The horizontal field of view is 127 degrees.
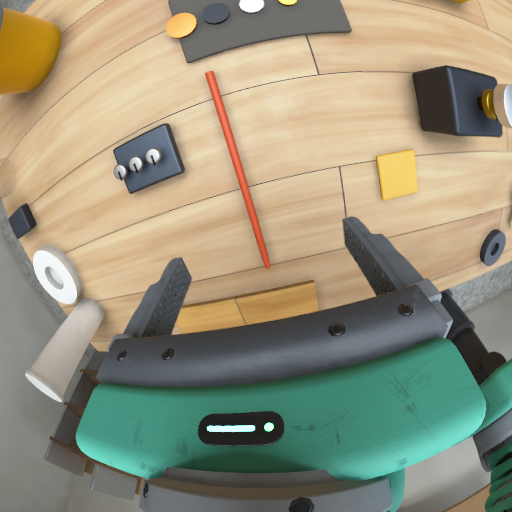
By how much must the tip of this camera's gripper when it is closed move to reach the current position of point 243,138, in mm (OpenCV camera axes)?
(-22, -160, 139)

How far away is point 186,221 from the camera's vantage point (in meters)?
0.357

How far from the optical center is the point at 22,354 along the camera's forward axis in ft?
3.824

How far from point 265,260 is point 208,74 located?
0.974ft

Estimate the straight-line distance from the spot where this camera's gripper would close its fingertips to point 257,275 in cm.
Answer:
25.9

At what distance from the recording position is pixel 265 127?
0.284m

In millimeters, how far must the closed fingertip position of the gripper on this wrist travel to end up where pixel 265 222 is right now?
210

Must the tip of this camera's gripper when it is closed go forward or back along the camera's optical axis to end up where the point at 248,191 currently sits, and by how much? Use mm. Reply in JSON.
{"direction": "forward", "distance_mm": 170}

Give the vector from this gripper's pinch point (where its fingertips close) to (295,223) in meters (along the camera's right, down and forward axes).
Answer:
(0.058, -0.047, 0.204)

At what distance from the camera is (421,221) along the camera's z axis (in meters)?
0.346

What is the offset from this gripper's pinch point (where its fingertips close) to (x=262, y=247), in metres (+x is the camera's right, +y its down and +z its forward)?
(0.006, -0.010, 0.214)

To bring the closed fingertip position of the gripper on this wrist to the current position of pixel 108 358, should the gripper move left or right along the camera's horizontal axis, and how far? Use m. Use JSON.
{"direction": "left", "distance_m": 0.058}

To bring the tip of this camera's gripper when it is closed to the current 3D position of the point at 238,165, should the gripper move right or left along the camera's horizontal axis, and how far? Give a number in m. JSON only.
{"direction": "left", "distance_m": 0.028}

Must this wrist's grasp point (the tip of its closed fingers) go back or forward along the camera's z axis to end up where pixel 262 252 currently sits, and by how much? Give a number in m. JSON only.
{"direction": "forward", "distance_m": 0.218}

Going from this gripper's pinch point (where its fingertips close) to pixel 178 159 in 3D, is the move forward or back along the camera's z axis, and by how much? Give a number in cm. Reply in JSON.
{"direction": "forward", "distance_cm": 13.9}

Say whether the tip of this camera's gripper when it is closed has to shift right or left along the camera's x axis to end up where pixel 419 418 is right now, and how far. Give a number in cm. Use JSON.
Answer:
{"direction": "right", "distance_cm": 2.7}

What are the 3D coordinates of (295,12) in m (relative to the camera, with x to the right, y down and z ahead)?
(0.054, -0.331, 0.183)

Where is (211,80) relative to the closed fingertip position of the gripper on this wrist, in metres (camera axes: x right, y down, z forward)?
(-0.063, -0.228, 0.086)
